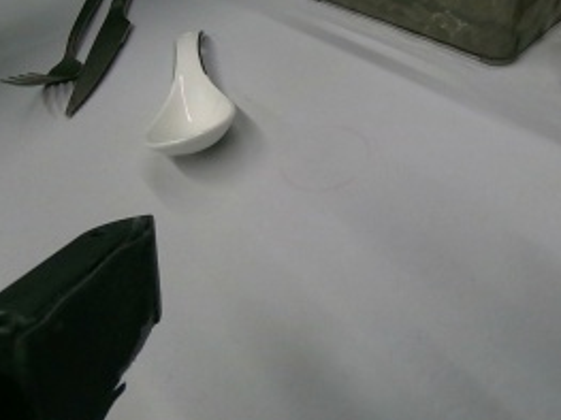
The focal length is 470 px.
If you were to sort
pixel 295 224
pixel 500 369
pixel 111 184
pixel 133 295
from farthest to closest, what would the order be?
pixel 111 184 > pixel 295 224 > pixel 500 369 > pixel 133 295

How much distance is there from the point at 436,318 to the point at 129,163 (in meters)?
0.160

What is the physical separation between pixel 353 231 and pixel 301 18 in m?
0.168

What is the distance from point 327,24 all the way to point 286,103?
0.073m

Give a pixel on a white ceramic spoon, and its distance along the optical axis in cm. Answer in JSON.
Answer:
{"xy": [188, 101], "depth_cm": 23.2}

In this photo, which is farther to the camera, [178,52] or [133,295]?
[178,52]

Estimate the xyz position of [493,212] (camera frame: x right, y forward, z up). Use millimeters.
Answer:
(77, 160, -1)

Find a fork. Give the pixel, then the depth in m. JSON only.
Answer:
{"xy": [67, 69], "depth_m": 0.301}

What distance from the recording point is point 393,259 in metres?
0.159

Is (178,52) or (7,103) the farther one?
(7,103)

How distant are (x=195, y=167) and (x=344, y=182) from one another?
71 millimetres

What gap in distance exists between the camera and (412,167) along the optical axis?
0.599 feet

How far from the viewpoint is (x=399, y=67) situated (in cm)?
22.7

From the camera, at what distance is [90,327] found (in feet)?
0.236

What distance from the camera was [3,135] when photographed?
274 mm

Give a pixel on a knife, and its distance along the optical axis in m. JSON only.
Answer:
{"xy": [107, 37], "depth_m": 0.319}

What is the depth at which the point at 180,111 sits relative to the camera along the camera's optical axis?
0.759 ft

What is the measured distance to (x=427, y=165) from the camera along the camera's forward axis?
18.1cm

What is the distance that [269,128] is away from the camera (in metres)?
0.221

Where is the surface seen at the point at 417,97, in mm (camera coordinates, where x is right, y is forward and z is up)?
(64, 209, 53)
